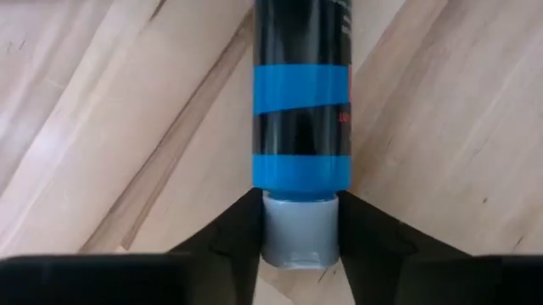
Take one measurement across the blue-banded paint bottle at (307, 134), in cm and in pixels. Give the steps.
Actual size ≈ 3.1 cm
Opposite edges: (254, 134), (349, 134)
Size in the image = 349 − 254 = 95 px
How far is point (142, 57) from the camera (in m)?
0.117
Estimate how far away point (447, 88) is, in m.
0.097
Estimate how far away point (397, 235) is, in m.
0.067
